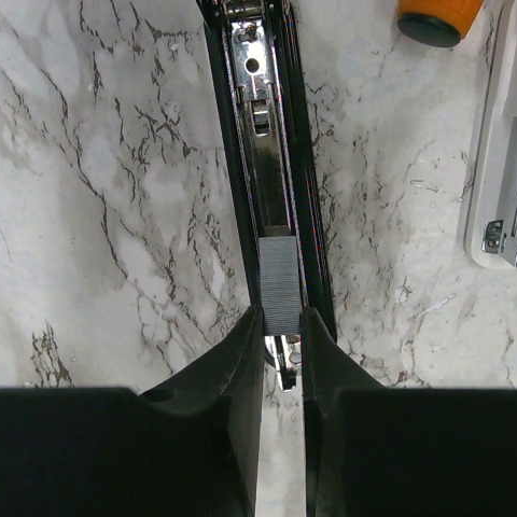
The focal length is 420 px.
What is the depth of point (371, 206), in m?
0.177
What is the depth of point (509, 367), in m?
0.211
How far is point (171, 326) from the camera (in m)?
0.196
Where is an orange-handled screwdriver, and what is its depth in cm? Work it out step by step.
Pixel: (434, 22)
Opposite edges: (397, 23), (472, 23)
Apparent size = 472 - 397 = 75 px
True size ≈ 2.3 cm
Depth = focal length × true size / apparent size = 420 × 2.3 / 75 = 12.9 cm
